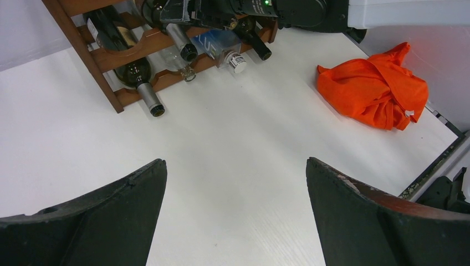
- Starting at the middle of the photo, does the path to the reddish-brown rack at (x=102, y=60) head away from or towards the right border?
- Away from.
- If only the left half of the picture were blacked out, would the reddish-brown rack at (x=102, y=60) be mostly blacked out too?
- Yes.
